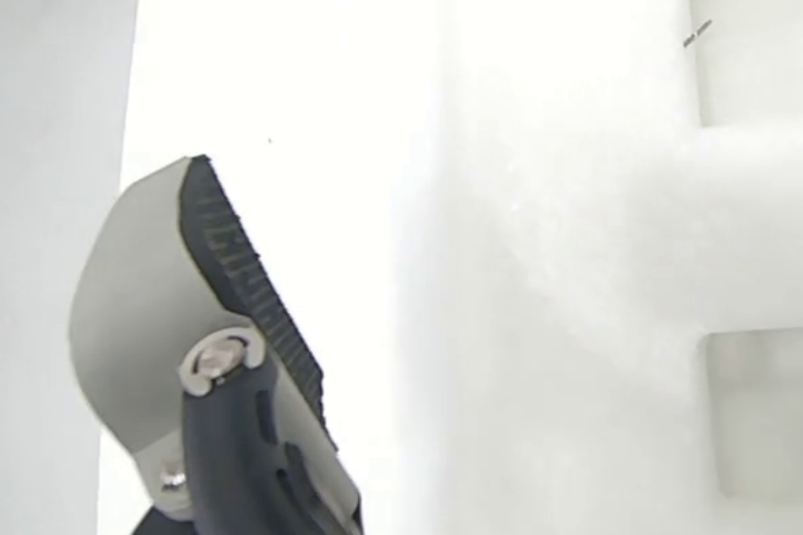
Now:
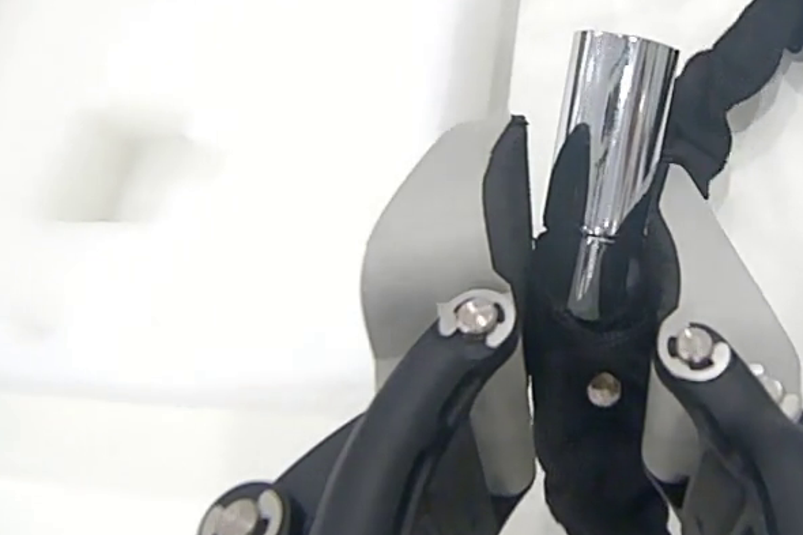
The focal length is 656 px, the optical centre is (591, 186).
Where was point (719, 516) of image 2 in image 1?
on the gripper
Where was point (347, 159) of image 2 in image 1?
out of view
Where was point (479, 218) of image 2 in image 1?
moved
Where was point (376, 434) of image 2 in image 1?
on the gripper
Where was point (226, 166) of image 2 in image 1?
out of view
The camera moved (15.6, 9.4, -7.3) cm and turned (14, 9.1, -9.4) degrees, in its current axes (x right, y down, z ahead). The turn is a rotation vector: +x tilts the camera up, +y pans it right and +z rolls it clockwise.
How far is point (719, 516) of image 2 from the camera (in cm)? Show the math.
In image 1: it moves with the camera, so can't triangulate
Depth by eye ≈ 8.0 cm
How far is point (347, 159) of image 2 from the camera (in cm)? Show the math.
In image 1: out of view, so can't triangulate
Depth by eye ≈ 18.5 cm
